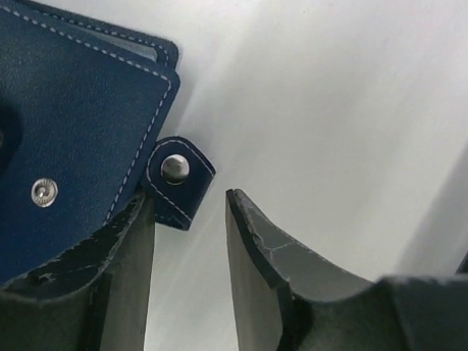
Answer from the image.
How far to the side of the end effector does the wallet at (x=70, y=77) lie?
3.7 centimeters left
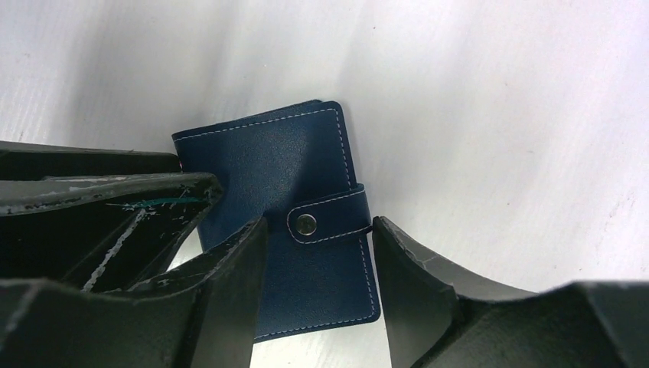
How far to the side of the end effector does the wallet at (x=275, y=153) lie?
2.0 centimeters left
